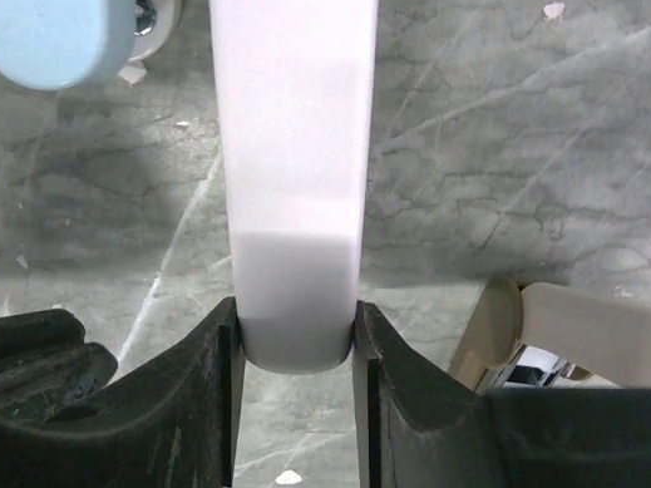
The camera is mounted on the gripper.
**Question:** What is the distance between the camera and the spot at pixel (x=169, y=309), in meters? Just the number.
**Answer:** 0.166

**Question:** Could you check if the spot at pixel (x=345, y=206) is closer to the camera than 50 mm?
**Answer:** no

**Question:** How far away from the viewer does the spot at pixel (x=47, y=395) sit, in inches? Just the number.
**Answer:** 4.4

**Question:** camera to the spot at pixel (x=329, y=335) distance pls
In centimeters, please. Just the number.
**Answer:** 13.0

